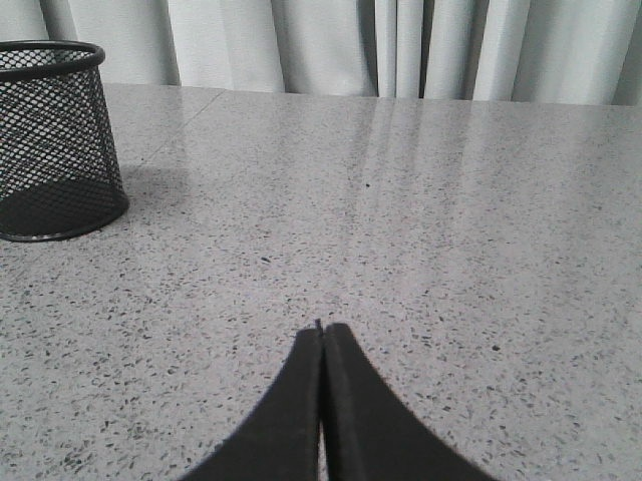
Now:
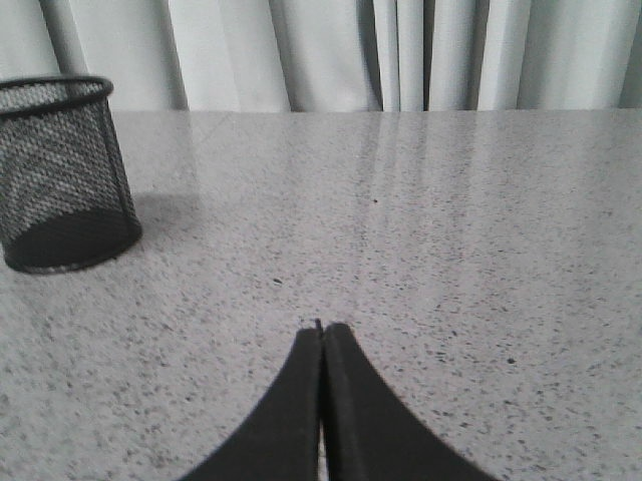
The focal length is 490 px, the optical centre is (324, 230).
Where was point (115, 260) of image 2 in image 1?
[100, 231]
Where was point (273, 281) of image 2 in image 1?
[261, 259]
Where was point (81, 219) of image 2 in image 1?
[66, 189]
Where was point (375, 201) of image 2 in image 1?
[367, 186]
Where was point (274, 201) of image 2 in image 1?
[265, 181]
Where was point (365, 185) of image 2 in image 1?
[358, 169]
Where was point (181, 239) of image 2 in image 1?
[168, 214]
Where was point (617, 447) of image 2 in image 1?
[597, 436]
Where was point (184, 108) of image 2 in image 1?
[175, 84]
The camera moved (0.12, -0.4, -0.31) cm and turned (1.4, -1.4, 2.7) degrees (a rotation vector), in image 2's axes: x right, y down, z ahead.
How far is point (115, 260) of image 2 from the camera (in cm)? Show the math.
In image 1: (100, 231)
Lens distortion: small
Corrected for the turn = (100, 231) rotated by (-1.4, 1.4, -2.7) degrees = (115, 253)
Shift in y = 253 - 260 = -7 px, too small to triangulate
Depth by eye: about 30.5 cm
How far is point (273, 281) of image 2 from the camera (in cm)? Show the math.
In image 1: (261, 259)
Lens distortion: small
Corrected for the turn = (261, 259) rotated by (-1.4, 1.4, -2.7) degrees = (275, 274)
Shift in y = 274 - 281 = -7 px, too small to triangulate
Depth by eye: about 27.8 cm
